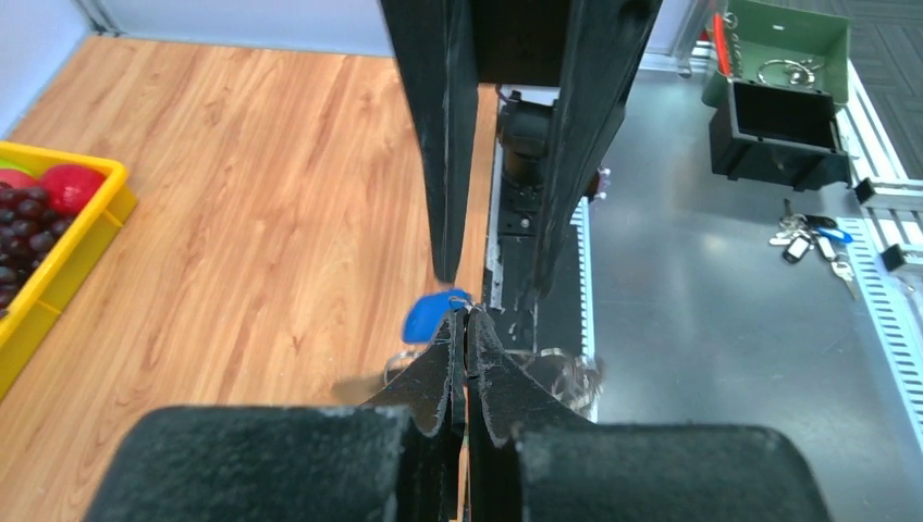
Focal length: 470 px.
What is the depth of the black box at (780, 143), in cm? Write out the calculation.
True size ≈ 13.5 cm
Endpoints: (775, 183), (789, 88)
Size in the image = sqrt((789 - 775)^2 + (183 - 88)^2) = 96 px
Depth = focal length * true size / size in the image = 470 * 13.5 / 96 = 66.1 cm
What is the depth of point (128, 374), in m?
0.507
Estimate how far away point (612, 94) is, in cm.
11.8
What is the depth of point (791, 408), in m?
0.503
